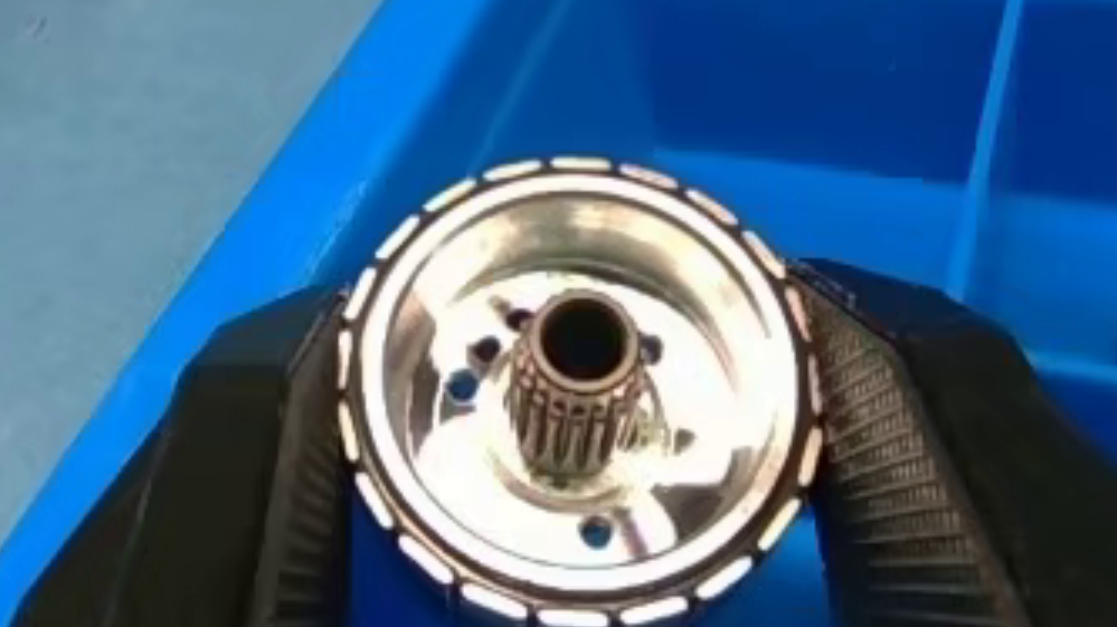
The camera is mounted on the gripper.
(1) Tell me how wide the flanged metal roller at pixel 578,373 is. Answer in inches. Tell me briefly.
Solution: 1.4 inches wide.
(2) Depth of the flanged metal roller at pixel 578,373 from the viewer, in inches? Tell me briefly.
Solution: Somewhere near 3.8 inches.
